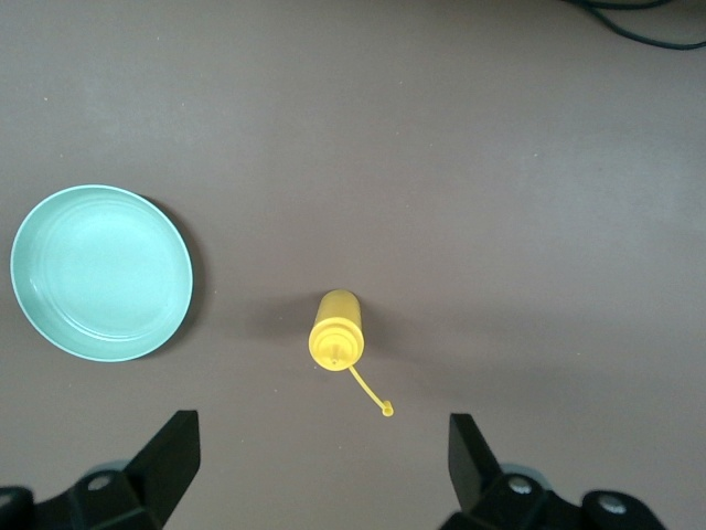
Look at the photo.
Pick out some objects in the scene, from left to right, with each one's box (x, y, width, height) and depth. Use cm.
1. turquoise plate: [11, 186, 182, 176]; 48.5 cm
2. yellow squeeze bottle: [309, 289, 85, 127]; 35.4 cm

